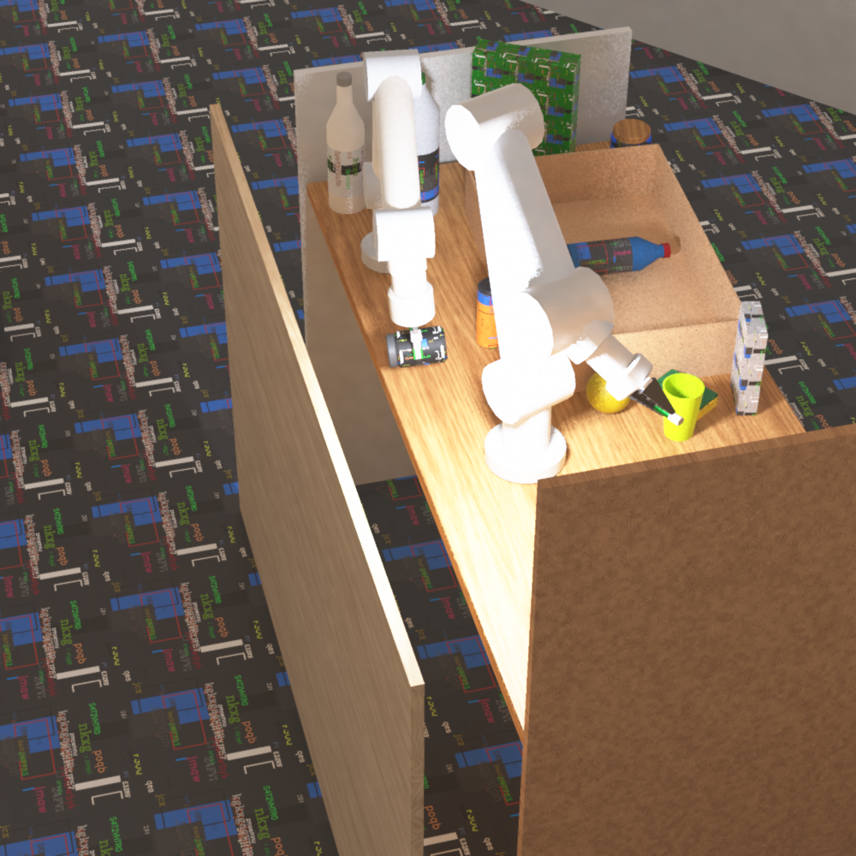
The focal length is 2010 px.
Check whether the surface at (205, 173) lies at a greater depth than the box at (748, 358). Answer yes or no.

Yes.

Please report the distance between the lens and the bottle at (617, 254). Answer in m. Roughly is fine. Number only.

3.9

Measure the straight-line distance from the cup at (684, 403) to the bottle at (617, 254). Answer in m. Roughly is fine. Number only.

0.5

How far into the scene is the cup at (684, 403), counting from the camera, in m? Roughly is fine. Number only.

3.5

